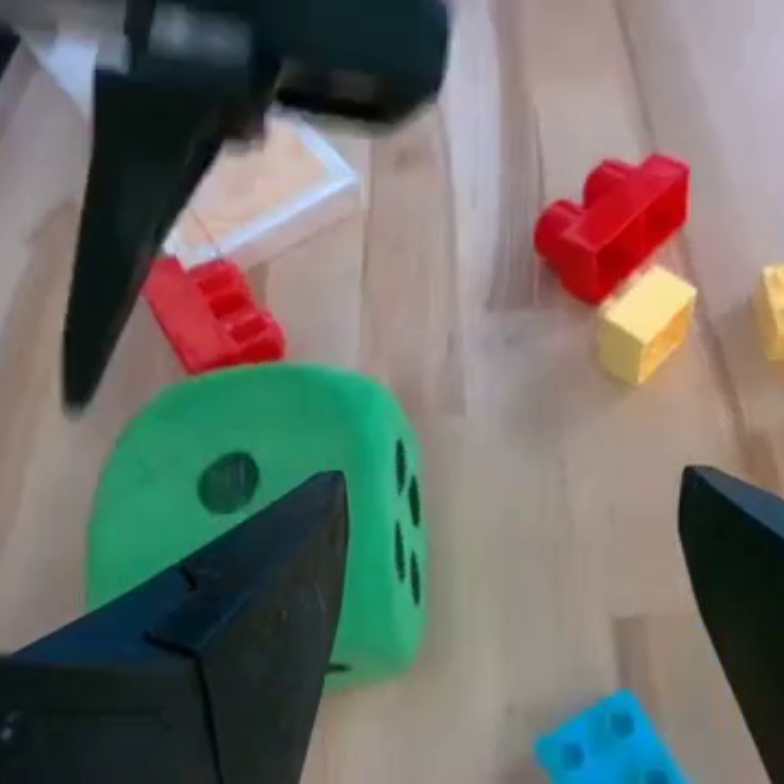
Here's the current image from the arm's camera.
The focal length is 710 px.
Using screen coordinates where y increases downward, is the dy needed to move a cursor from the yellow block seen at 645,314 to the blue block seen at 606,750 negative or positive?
positive
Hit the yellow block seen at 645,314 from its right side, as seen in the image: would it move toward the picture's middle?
yes
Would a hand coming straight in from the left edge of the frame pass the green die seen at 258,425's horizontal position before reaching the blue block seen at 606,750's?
yes
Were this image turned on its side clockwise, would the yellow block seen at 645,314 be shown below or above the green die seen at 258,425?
below
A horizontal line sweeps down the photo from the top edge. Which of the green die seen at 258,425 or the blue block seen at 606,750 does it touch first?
the green die
